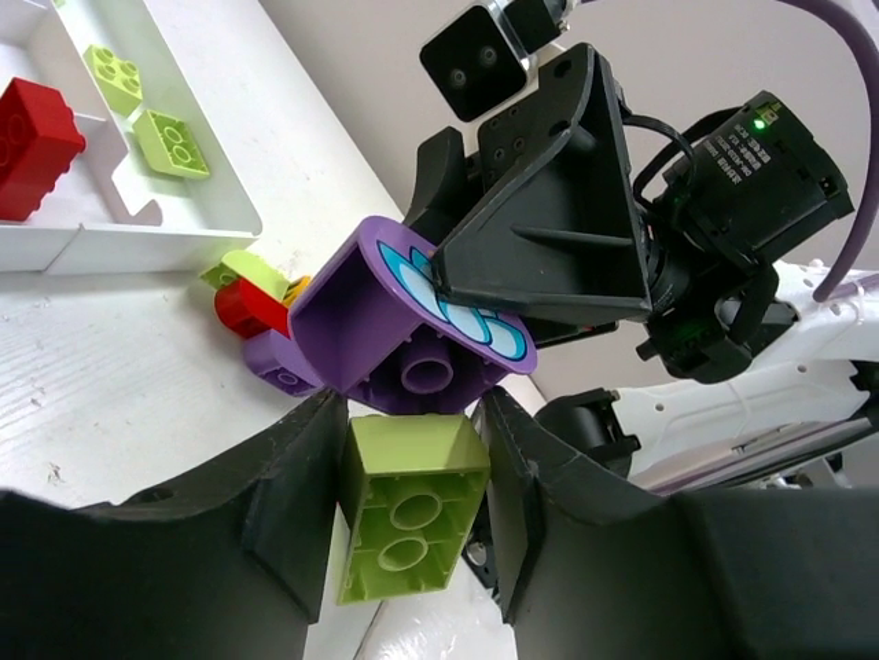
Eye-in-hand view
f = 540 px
Q: Which direction and how far sideways to align the fingertips with the red lego located at column 41, row 140? Spell it out.
A: Seventeen centimetres left
Q: Report the distance the red lego located at column 41, row 140 lies ahead of the fingertips along the gripper's heading. Spell it out.
A: Thirteen centimetres
Q: Let me know the depth of the lime green brick located at column 414, row 470. Spell it out.
A: Twelve centimetres
